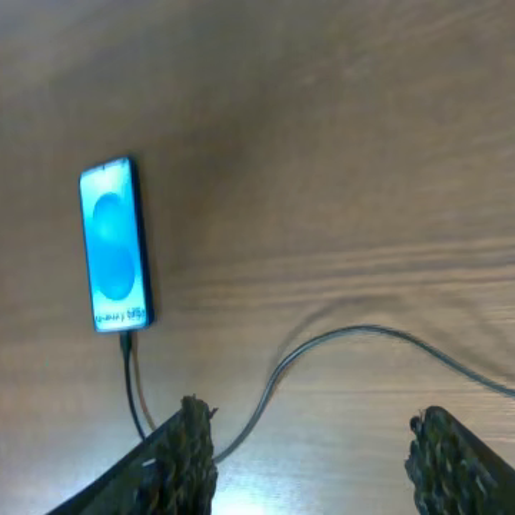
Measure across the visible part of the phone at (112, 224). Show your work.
Real span ≈ 16.1 cm
Edges: (106, 161), (124, 329)
Span in pixels = sqrt((124 - 106)^2 + (329 - 161)^2) = 169 px
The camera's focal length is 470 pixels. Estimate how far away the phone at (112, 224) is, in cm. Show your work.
Depth = focal length * real span / span in pixels = 470 * 16.1 / 169 = 44.8 cm
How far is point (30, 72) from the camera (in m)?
0.507
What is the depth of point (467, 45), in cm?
31.0
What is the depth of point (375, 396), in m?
0.337
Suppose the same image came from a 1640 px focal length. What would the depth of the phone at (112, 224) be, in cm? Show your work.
Depth = focal length * real span / span in pixels = 1640 * 16.1 / 169 = 156.2 cm
